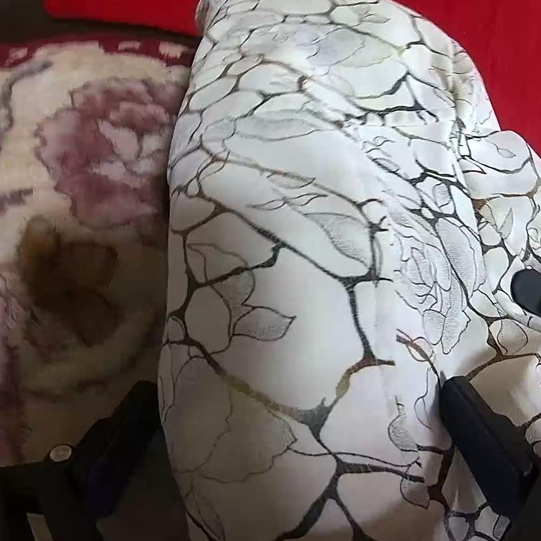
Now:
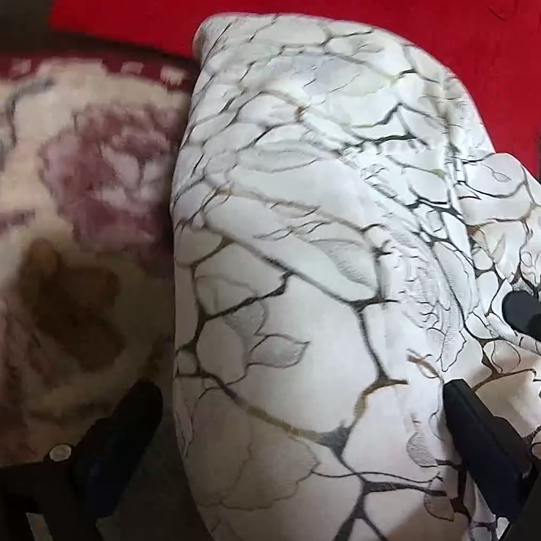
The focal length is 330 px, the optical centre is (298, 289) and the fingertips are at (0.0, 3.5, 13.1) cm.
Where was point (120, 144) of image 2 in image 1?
[118, 119]
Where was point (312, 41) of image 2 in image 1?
[316, 11]
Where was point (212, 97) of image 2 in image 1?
[211, 63]
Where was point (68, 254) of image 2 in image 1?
[66, 230]
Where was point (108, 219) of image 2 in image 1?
[106, 192]
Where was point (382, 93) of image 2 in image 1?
[388, 63]
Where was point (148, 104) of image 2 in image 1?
[146, 78]
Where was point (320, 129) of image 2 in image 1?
[322, 99]
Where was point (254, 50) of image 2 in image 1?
[256, 18]
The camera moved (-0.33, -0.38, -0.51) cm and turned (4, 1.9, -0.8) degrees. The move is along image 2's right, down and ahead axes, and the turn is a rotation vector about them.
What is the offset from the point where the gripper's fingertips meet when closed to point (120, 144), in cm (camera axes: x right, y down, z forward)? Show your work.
Match in image 1: (118, 119)
Lens distortion: too large to triangulate
Depth by eye ≈ 16.0 cm
Right of the camera ≈ -10.5 cm
Down from the camera ≈ -8.5 cm
From the fingertips = (right, down, depth) − fingertips = (-10.5, -8.5, 16.0) − (0.0, 3.5, 13.1) = (-10.5, -12.0, 2.9) cm
Would the fingertips close on that exact spot? no
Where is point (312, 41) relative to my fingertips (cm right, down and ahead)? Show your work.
Match in image 1: (316, 11)
Lens distortion: too large to triangulate
Depth by eye ≈ 14.9 cm
Right of the camera ≈ 0.8 cm
Down from the camera ≈ -14.2 cm
From the fingertips = (right, down, depth) − fingertips = (0.8, -14.2, 14.9) − (0.0, 3.5, 13.1) = (0.8, -17.7, 1.8) cm
Would the fingertips close on that exact spot? no
